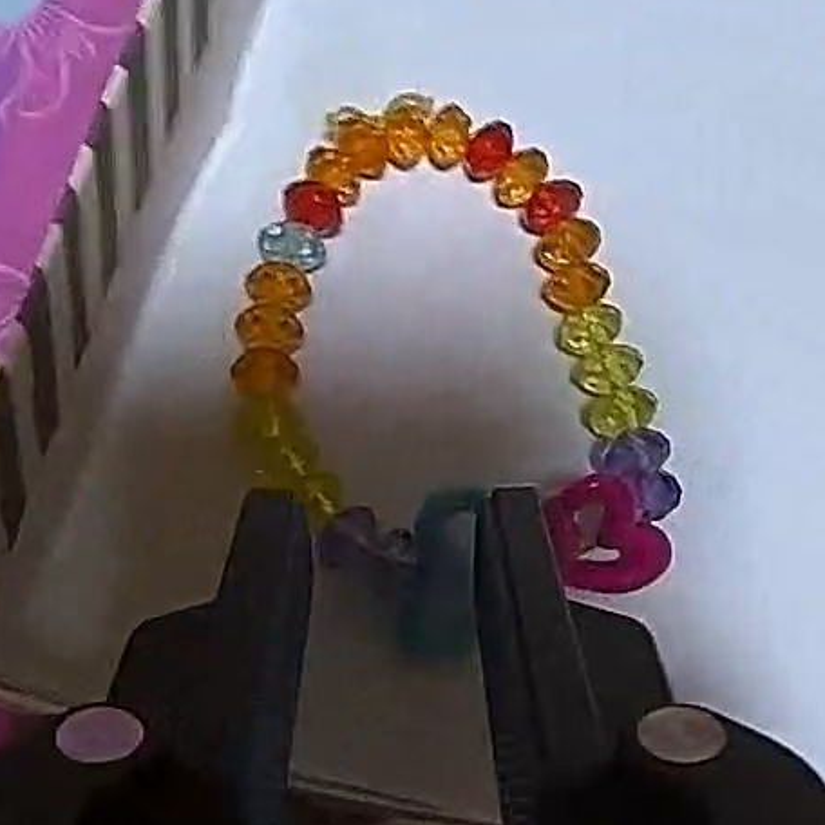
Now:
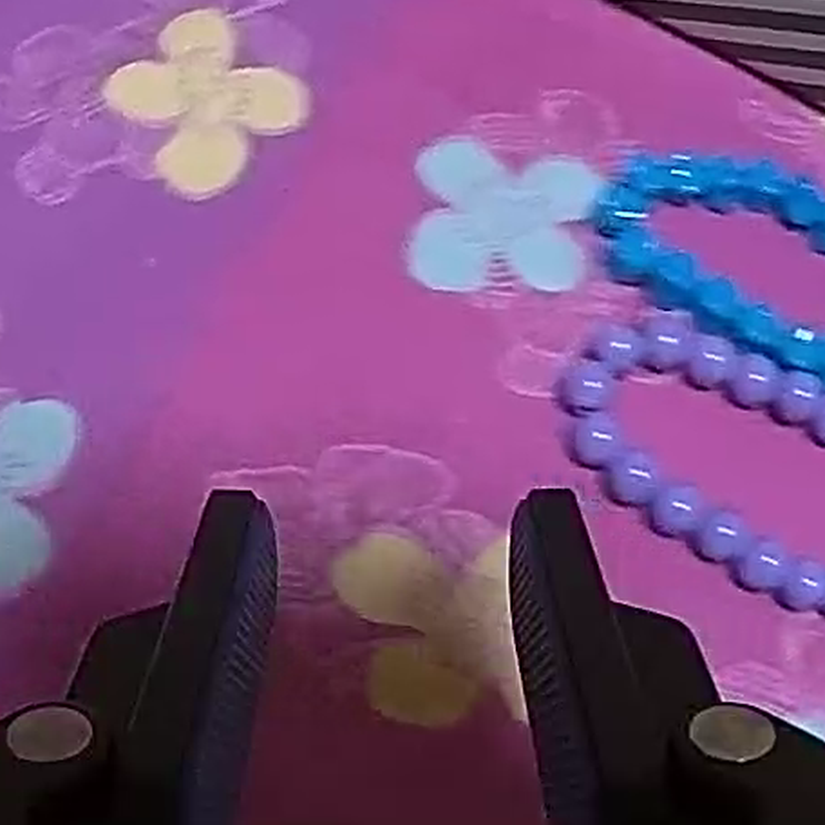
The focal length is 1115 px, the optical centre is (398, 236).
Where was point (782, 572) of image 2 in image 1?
out of view
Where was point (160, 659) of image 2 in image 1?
on the gripper
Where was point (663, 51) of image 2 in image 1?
hidden
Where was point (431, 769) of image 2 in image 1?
out of view
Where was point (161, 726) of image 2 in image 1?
on the gripper
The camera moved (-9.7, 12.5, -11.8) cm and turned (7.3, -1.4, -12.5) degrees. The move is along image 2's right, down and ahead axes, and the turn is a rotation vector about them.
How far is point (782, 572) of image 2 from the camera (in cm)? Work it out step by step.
In image 1: out of view, so can't triangulate
Depth ≈ 17.7 cm
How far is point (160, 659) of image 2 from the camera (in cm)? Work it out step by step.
In image 1: it moves with the camera, so can't triangulate
Depth ≈ 8.9 cm
